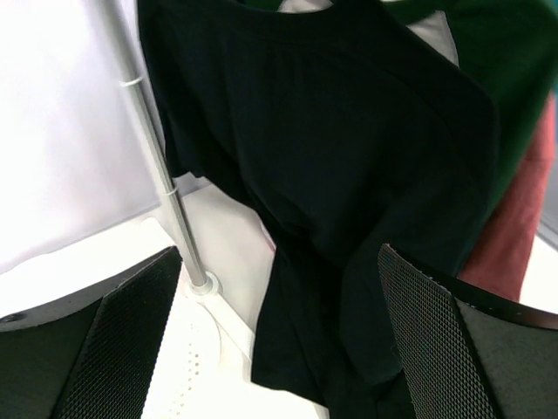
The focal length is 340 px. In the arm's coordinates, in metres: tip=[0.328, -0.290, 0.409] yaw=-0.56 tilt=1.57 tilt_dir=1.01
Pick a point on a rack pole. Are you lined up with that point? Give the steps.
Rack pole: at (144, 118)
Spot straight below the gripper: (293, 411)
Error right in the image: about -0.118 m
Error up in the image: about 0.168 m
Image right, in the arm's axes = (cos(yaw), sin(yaw)) = (cos(-0.56), sin(-0.56)) = (0.847, -0.531)
Image up, in the arm's axes = (-sin(yaw), cos(yaw)) = (0.531, 0.847)
Move = error right * image right + error up * image up = -0.118 * (0.847, -0.531) + 0.168 * (0.531, 0.847) = (-0.011, 0.205) m
New position = tip + move = (0.328, -0.290) + (-0.011, 0.205) = (0.317, -0.085) m
Length of the move = sqrt((-0.011)^2 + 0.205^2) = 0.205 m
Lined up (within 0.02 m)? 0.205 >= 0.02, so no
